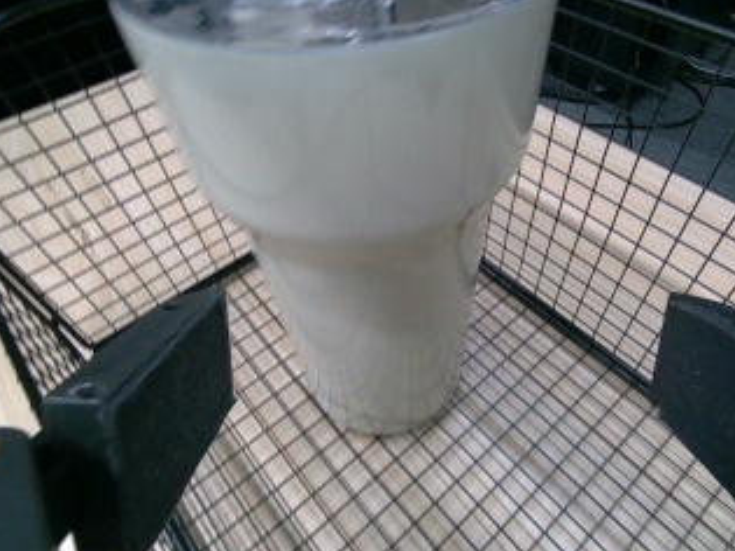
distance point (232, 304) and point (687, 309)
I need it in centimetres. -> 25.6
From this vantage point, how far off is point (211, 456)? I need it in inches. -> 9.4
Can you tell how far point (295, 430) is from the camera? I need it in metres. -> 0.248
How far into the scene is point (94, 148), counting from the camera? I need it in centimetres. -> 41.6
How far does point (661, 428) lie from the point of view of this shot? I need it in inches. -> 9.2
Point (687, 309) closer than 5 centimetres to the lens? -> no
